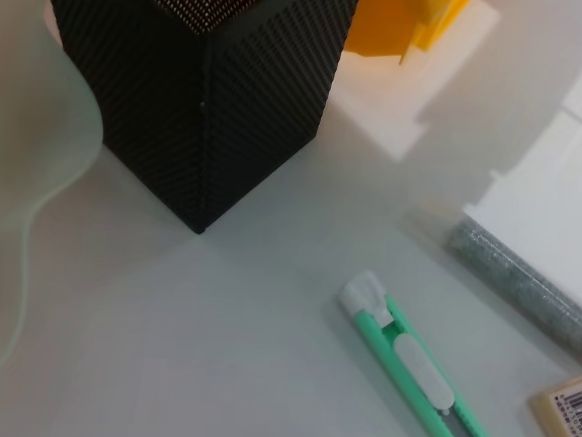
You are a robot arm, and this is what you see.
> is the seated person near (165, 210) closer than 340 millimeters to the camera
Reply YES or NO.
not in frame
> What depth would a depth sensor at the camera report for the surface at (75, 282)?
approx. 229 millimeters
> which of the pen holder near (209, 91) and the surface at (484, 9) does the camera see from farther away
the surface at (484, 9)
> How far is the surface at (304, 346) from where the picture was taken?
approx. 230 millimeters
